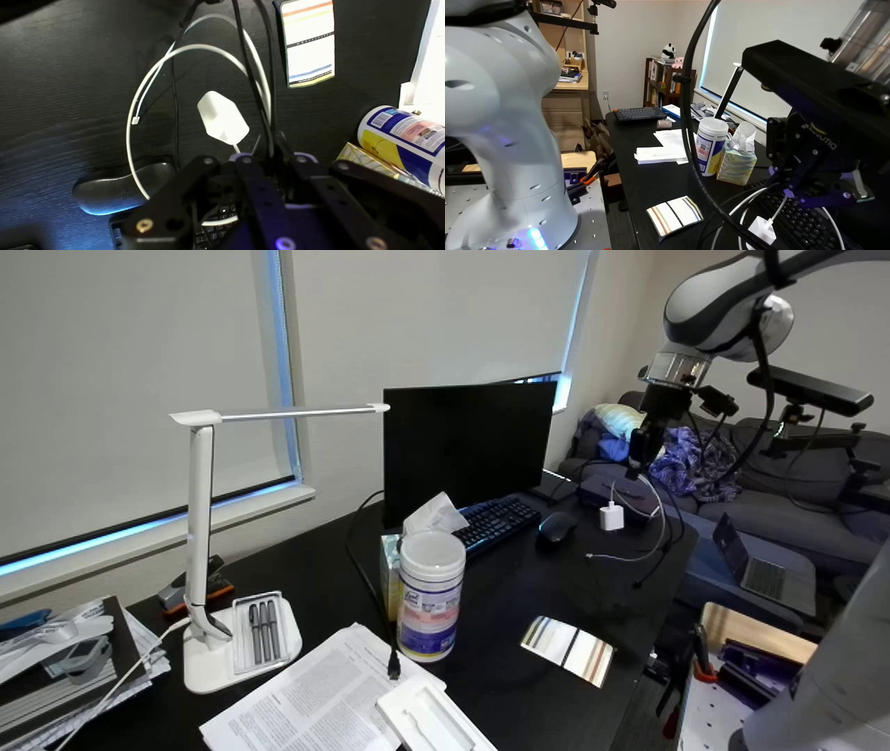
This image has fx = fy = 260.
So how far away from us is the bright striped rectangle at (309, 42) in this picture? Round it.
roughly 0.45 m

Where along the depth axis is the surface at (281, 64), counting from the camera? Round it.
roughly 0.46 m

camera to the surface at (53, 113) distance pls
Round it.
roughly 0.39 m

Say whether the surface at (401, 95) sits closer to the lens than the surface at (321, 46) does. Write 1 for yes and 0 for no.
0

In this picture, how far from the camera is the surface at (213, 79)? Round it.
roughly 0.44 m

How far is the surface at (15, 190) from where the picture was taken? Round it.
roughly 0.42 m

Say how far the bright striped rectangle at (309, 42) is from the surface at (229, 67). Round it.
roughly 0.15 m

